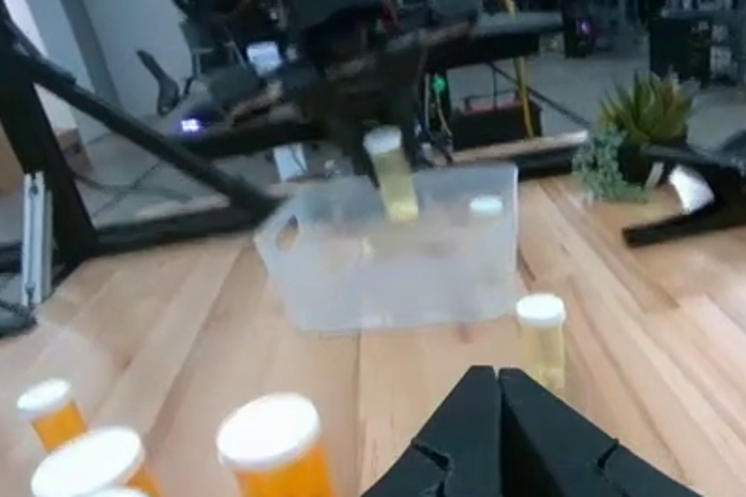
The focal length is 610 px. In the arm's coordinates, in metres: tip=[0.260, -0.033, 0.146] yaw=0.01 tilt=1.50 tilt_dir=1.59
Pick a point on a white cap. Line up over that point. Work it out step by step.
White cap: pixel (270, 430)
Where the gripper would land: below the image
Offset right in the image ≈ -0.102 m
Offset up in the image ≈ 0.127 m
Image right, in the arm's axes = (cos(yaw), sin(yaw)) = (cos(0.01), sin(0.01)) = (1.000, 0.010)
Image up, in the arm's axes = (-sin(yaw), cos(yaw)) = (-0.010, 1.000)
Move = offset right × image right + offset up × image up = -0.102 × (1.000, 0.010) + 0.127 × (-0.010, 1.000) = (-0.103, 0.126) m
Goal = tip + move = (0.260, -0.033) + (-0.103, 0.126) = (0.157, 0.093) m
Length of the move = √((-0.103)² + 0.126²) = 0.163 m
Already lined up (within 0.02 m)? 0.163 ≥ 0.02, so no
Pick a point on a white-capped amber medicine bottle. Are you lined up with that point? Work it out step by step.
White-capped amber medicine bottle: pixel (543, 307)
Where the gripper would land: below the image
Offset right in the image ≈ 0.031 m
Offset up in the image ≈ 0.216 m
Image right, in the arm's axes = (cos(yaw), sin(yaw)) = (cos(0.01), sin(0.01)) = (1.000, 0.010)
Image up, in the arm's axes = (-sin(yaw), cos(yaw)) = (-0.010, 1.000)
Move = offset right × image right + offset up × image up = 0.031 × (1.000, 0.010) + 0.216 × (-0.010, 1.000) = (0.029, 0.216) m
Goal = tip + move = (0.260, -0.033) + (0.029, 0.216) = (0.289, 0.183) m
Length of the move = √(0.029² + 0.216²) = 0.218 m
Lined up (within 0.02 m)? 0.218 ≥ 0.02, so no
